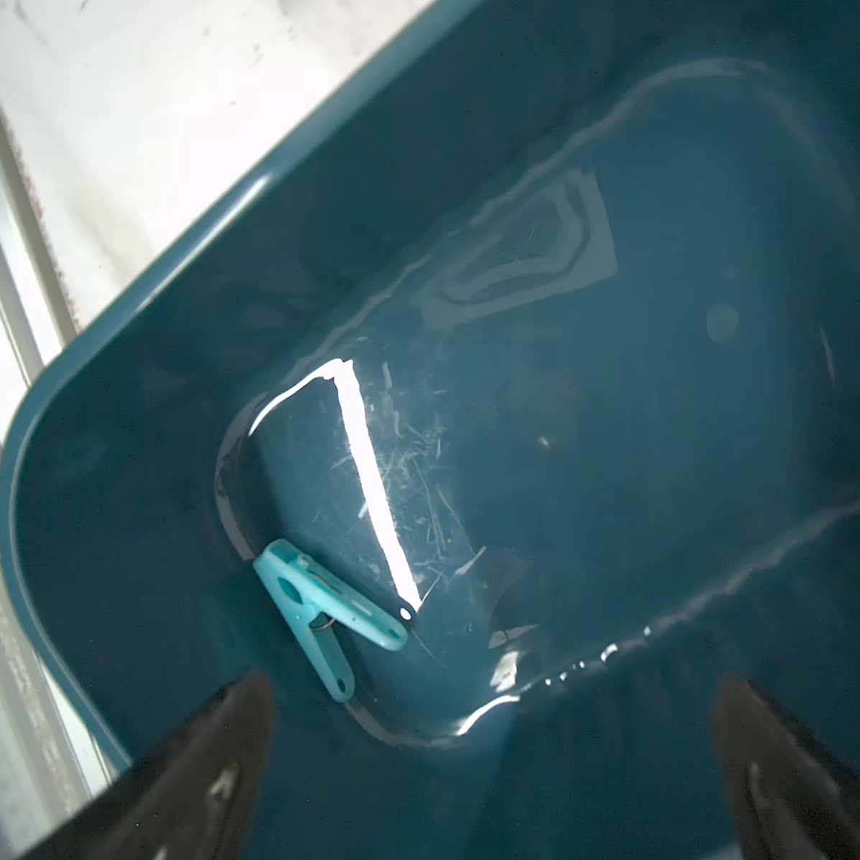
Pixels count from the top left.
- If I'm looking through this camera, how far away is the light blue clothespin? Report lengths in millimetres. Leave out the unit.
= 161
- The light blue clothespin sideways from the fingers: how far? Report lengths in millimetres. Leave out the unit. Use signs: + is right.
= -62
